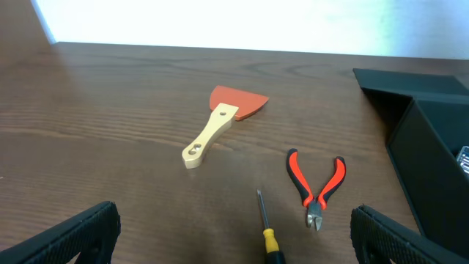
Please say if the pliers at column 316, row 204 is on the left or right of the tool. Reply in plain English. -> Right for the pliers at column 316, row 204.
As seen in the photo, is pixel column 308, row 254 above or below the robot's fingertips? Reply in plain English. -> Pixel column 308, row 254 appears below the robot's fingertips in the photo.
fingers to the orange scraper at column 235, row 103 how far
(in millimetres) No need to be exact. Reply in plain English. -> It's 302 millimetres.
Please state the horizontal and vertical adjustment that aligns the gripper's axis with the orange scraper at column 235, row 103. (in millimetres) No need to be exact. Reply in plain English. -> Go 1 millimetre left and 56 millimetres down.
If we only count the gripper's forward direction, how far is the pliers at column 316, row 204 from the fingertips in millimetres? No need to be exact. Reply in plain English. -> Close to 123 millimetres.
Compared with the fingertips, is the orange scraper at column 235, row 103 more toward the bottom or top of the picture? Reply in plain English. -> The orange scraper at column 235, row 103 is closer to the top edge than the fingertips.
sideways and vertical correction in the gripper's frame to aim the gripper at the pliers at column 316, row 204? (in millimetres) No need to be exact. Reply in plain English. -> It's 87 millimetres right and 108 millimetres down.
